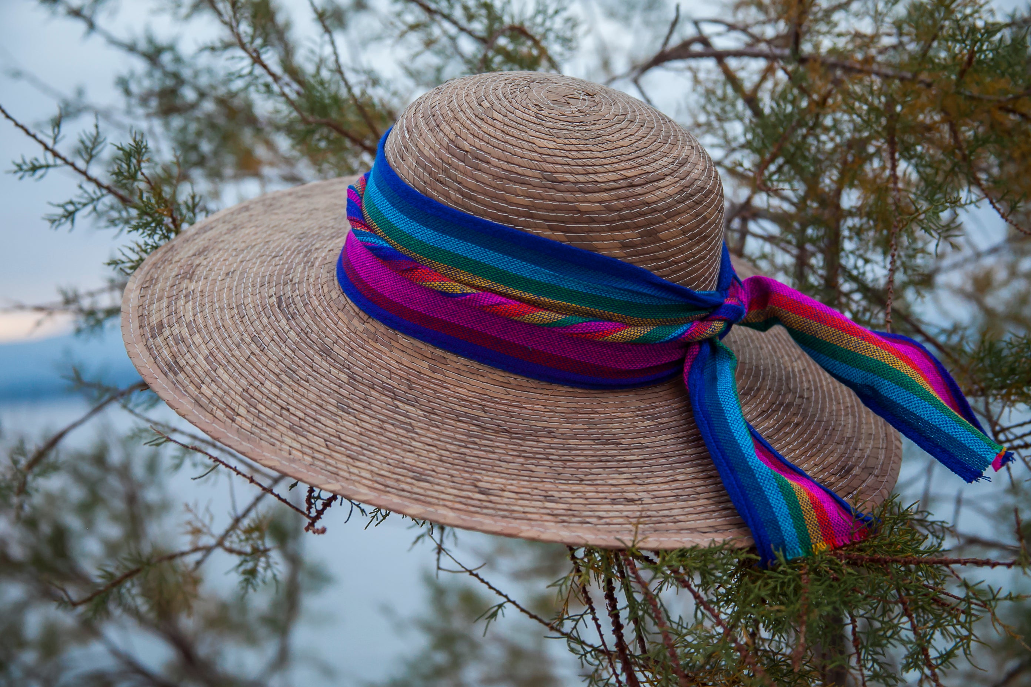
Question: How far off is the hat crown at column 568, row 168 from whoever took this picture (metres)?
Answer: approximately 0.526 m

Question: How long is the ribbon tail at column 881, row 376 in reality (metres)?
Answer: approximately 0.177 m

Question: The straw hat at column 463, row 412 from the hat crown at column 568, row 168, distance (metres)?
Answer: approximately 0.136 m

